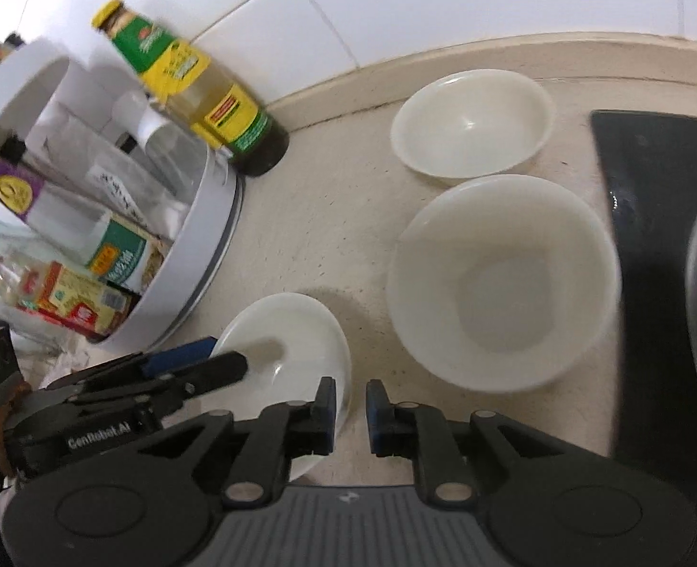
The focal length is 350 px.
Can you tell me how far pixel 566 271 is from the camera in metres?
0.17

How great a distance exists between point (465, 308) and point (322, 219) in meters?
0.15

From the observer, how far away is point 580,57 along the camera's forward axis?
0.683 ft

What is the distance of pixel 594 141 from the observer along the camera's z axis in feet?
0.66

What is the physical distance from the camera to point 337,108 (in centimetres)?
35.4

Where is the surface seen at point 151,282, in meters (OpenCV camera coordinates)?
(-0.184, -0.003, 0.297)

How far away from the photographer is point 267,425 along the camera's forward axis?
84 millimetres

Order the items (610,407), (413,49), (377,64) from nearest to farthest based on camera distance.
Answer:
1. (610,407)
2. (413,49)
3. (377,64)

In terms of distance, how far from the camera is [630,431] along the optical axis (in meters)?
0.12

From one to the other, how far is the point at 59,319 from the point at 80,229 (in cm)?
13.6

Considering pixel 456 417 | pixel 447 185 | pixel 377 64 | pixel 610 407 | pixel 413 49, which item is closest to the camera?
pixel 610 407

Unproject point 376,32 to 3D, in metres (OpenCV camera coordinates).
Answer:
(0.026, -0.234, 0.269)

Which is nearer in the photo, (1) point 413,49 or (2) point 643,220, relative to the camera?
(2) point 643,220

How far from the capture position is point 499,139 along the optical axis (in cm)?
24.3

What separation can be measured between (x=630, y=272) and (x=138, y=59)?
0.42 m

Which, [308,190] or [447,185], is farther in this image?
[308,190]

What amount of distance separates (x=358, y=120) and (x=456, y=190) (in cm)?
20.1

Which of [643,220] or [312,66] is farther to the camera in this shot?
[312,66]

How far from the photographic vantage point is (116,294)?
313mm

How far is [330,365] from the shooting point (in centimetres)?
19.2

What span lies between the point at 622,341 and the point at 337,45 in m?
0.34

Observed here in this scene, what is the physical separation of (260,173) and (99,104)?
0.32 meters

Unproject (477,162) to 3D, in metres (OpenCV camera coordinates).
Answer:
(0.096, -0.091, 0.243)
